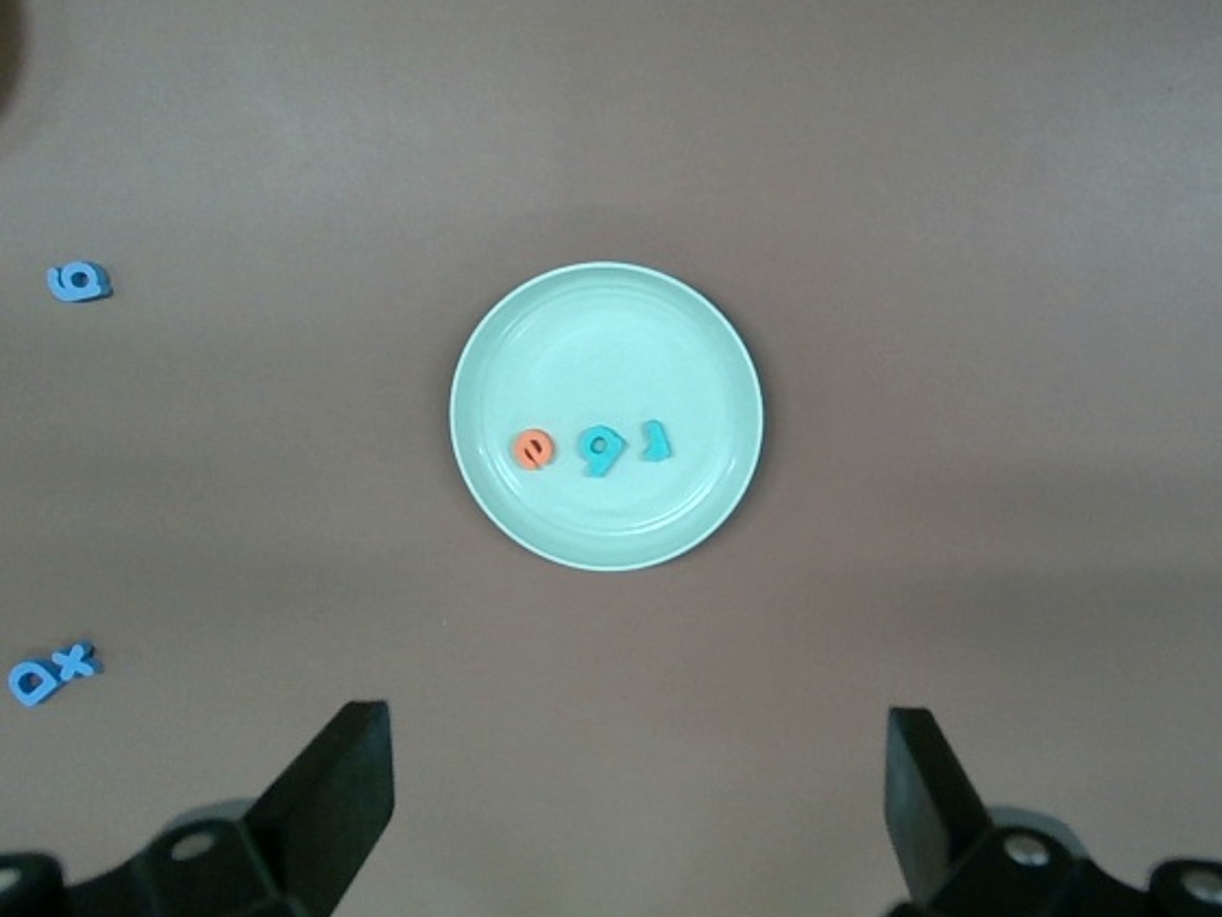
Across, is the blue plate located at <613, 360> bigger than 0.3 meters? no
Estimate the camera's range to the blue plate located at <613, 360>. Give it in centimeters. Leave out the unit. 55.0
